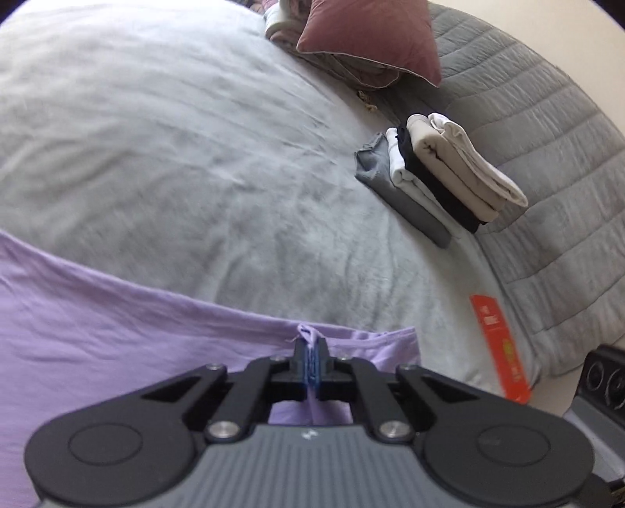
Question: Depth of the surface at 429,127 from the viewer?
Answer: 0.395 m

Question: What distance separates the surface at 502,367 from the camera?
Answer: 0.409 m

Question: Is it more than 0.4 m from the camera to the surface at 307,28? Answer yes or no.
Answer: yes

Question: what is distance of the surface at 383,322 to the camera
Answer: 0.264 m

